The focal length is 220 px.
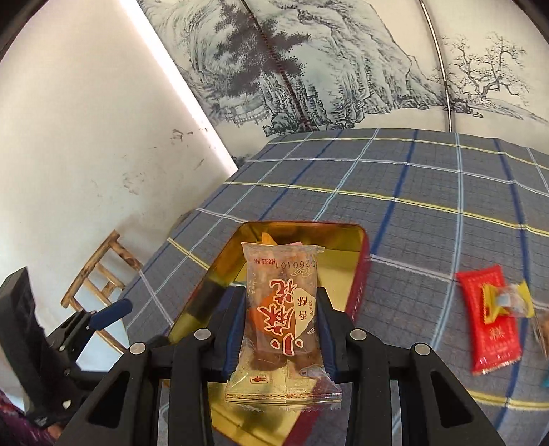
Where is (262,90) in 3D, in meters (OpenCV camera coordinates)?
(-0.045, -0.491, 0.706)

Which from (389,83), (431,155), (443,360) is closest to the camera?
(443,360)

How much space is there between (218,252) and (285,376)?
309mm

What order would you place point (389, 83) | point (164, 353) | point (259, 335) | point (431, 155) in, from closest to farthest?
point (164, 353) → point (259, 335) → point (431, 155) → point (389, 83)

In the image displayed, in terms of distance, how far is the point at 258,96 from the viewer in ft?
2.414

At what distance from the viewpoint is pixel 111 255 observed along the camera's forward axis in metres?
0.756

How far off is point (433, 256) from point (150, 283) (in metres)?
0.490

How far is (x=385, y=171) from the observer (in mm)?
350

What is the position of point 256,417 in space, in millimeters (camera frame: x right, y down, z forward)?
(-19, 189, 151)

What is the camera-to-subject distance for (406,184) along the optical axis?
0.302 metres

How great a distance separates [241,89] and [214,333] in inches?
34.82

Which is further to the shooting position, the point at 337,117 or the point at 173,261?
the point at 337,117

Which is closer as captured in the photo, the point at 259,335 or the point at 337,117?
the point at 259,335

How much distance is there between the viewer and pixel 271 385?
0.260ft

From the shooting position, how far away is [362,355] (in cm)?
5.9

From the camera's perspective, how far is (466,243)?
0.187 meters

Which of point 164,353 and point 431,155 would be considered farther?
point 431,155

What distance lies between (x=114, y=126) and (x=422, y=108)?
116.6 cm

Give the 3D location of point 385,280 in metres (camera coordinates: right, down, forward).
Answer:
(0.121, 0.061, 0.212)

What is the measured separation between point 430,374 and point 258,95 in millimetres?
882

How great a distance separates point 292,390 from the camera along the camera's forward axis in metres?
0.077

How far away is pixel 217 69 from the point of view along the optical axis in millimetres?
706

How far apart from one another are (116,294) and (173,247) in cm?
54.7
